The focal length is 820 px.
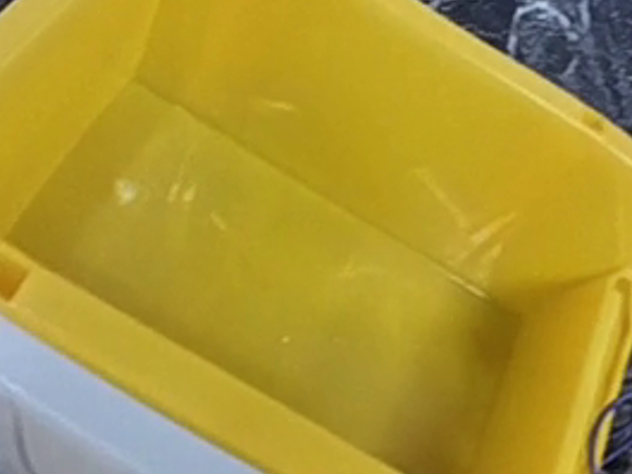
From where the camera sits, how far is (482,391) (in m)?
0.238

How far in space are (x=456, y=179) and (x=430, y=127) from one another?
0.019 m

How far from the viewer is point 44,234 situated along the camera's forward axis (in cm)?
21.2

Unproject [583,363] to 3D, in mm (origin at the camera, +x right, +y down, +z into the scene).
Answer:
(70, 33, 204)

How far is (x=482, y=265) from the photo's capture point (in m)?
0.244

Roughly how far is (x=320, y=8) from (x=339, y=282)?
8.1 centimetres

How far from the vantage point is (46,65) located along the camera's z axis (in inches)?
6.37

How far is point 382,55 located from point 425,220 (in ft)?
0.193

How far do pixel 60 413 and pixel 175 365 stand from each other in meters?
0.020

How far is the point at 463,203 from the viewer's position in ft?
0.746

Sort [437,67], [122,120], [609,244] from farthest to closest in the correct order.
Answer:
[122,120] → [609,244] → [437,67]

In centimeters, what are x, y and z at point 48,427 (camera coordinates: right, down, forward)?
(-4.3, 2.9, 12.2)

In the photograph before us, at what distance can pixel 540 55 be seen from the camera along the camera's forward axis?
1.069 feet

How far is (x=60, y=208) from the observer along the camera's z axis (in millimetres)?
218

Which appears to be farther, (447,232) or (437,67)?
(447,232)

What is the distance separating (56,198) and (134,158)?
2.7cm

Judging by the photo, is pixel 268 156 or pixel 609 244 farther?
pixel 268 156

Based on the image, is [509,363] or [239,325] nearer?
[239,325]

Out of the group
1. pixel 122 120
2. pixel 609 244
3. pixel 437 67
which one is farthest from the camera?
pixel 122 120

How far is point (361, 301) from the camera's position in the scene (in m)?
0.237

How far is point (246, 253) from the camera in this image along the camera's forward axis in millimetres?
231

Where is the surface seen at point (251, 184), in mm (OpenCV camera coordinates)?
(-19, -16, 242)
